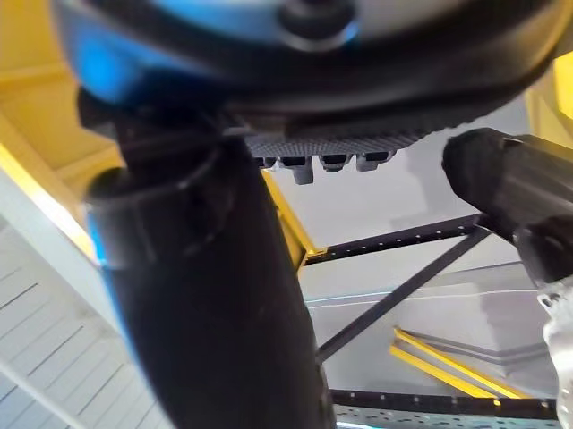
The camera sees the spot at pixel (243, 330) at a depth of five centimetres.
The spot at pixel (414, 84) is at a depth of five centimetres.
Measured from the camera, the spot at pixel (247, 332) is five centimetres away.
